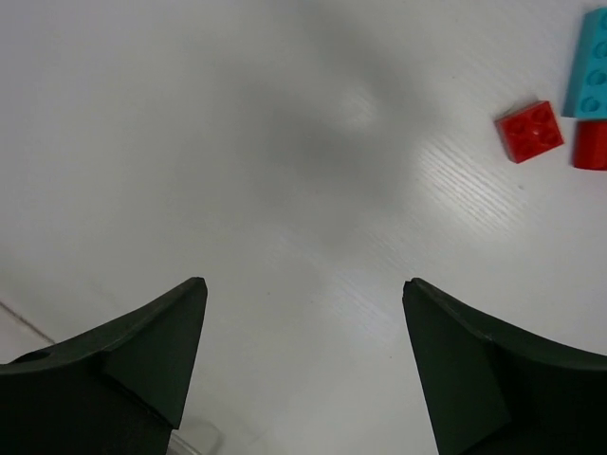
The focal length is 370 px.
### Any idea how far the surface at (553, 48) is from the light-blue brick at pixel (589, 57)?
Around 0.023 m.

### Measure how far the table at pixel (285, 141) and the red brick at pixel (529, 132) are from each other.
Around 0.177 m.

### How far does the camera sit from the table at pixel (285, 141)?
Around 0.301 m.

### Estimate the distance from the camera to the red brick at pixel (529, 132).
Around 0.251 m.

### how far away is the surface at (223, 202) from the camera in this shot
Around 0.329 m.

### The surface at (131, 178) closer than the light-blue brick at pixel (589, 57)?
No.

### Give me the depth of the surface at (405, 52).
Around 0.263 m.

### Not the pixel distance, the real one: how far is the surface at (479, 129) from the surface at (488, 203)?
Around 0.057 m.

